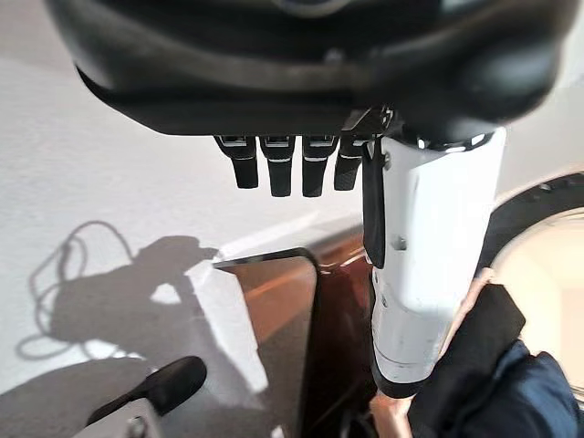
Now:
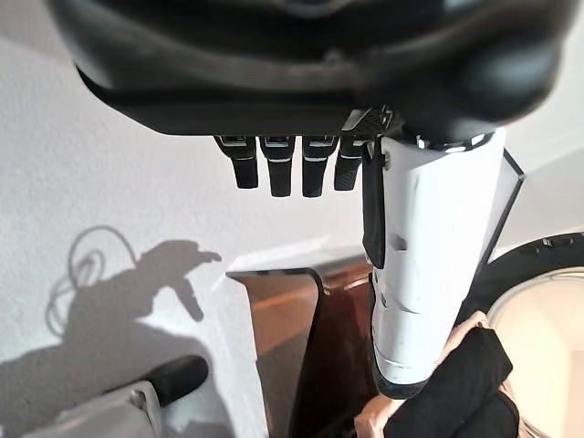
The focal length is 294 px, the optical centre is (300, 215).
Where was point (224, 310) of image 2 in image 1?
[216, 304]
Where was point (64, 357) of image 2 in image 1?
[43, 380]
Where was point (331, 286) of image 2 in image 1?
[327, 264]
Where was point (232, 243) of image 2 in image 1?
[213, 232]
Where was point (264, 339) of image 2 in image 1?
[262, 327]
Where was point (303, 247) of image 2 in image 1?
[290, 227]
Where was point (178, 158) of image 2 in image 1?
[139, 146]
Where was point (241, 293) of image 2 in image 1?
[232, 283]
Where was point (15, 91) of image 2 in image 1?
out of view
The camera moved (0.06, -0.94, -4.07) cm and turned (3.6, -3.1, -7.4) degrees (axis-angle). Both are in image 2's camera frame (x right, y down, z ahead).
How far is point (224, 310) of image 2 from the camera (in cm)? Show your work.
In image 1: (216, 304)
Lens distortion: small
Without the rotation = (216, 304) rotated by (-3.6, 3.1, 7.4) degrees = (219, 312)
Shift in x = 219 - 224 = -5 px, too small to triangulate
Depth by eye ≈ 60.4 cm
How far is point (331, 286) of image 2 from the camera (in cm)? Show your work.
In image 1: (327, 264)
Lens distortion: small
Without the rotation = (327, 264) rotated by (-3.6, 3.1, 7.4) degrees = (336, 288)
Shift in x = 336 - 331 = 5 px, too small to triangulate
Depth by eye ≈ 32.6 cm
